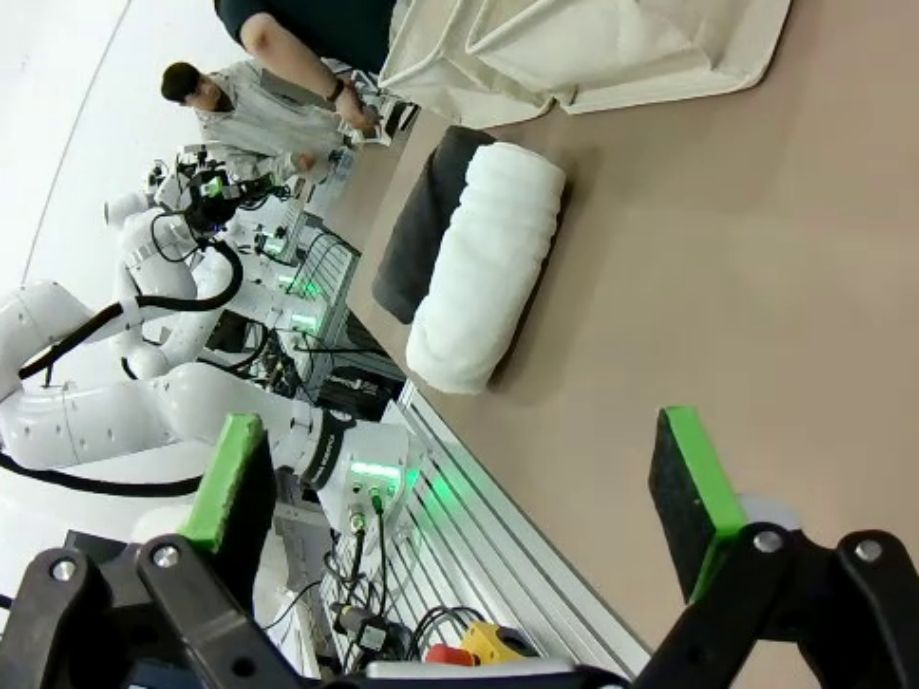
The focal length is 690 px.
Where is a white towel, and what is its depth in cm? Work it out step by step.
Position in the image: (504, 221)
Opposite edges: (443, 389), (529, 151)
Apparent size = √((529 − 443)² + (389 − 151)²) = 253 px
True size ≈ 20.6 cm
Depth = focal length × true size / apparent size = 690 × 20.6 / 253 = 56.2 cm
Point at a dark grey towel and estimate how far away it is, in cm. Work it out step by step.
Position in the image: (403, 278)
Opposite edges: (388, 310), (467, 129)
Apparent size = √((467 − 388)² + (310 − 129)²) = 197 px
True size ≈ 20.9 cm
Depth = focal length × true size / apparent size = 690 × 20.9 / 197 = 73.2 cm
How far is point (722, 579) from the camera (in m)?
0.084
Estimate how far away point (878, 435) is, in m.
0.250
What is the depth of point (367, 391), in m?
2.166
